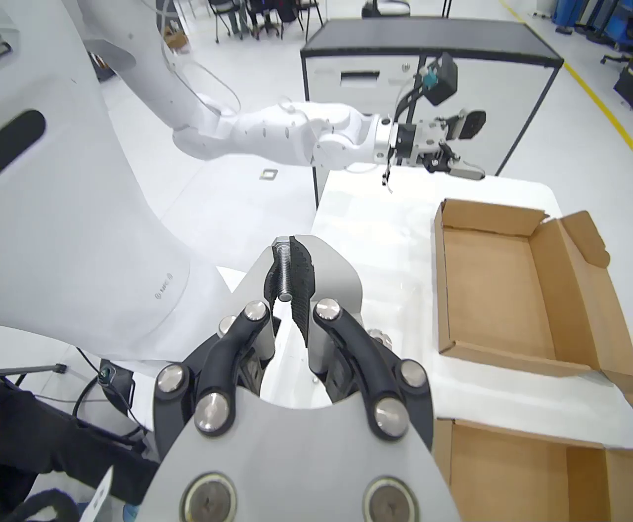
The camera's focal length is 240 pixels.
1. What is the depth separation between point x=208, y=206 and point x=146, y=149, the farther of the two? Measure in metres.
0.617 metres
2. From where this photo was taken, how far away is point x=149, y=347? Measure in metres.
0.361 metres
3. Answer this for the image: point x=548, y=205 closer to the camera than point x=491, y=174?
Yep
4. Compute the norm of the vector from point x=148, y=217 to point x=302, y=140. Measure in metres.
0.278 metres
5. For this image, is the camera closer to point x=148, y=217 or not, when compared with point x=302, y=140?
Yep
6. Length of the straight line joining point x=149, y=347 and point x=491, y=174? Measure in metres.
1.139 metres
